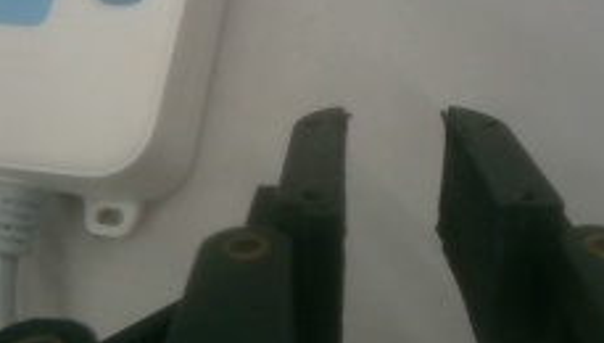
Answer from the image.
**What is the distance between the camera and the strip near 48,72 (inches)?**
From the look of it, the strip near 48,72 is 5.1 inches from the camera.

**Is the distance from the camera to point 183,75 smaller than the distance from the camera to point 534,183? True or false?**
false

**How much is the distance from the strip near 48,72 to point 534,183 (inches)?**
The strip near 48,72 and point 534,183 are 4.2 inches apart.

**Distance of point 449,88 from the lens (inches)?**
In this image, the depth of point 449,88 is roughly 5.8 inches.

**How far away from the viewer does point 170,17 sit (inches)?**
The camera's distance to point 170,17 comes out to 5.1 inches.

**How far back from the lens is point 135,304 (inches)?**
Measured from the camera, point 135,304 is 5.7 inches away.

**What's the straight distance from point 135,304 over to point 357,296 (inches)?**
The direct distance between point 135,304 and point 357,296 works out to 2.1 inches.

